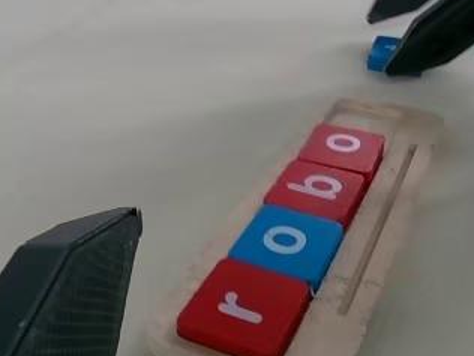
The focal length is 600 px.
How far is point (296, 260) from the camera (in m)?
0.19
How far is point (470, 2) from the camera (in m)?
0.29
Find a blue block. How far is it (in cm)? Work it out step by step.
Position in the image: (291, 244)
Opposite edges: (248, 227), (331, 257)
Apparent span = sqrt((331 - 248)^2 + (257 - 227)^2) = 88 px
True span: about 3.1 cm
Depth = focal length * true span / apparent span = 600 * 3.1 / 88 = 21.1 cm
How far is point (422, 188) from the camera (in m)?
0.26
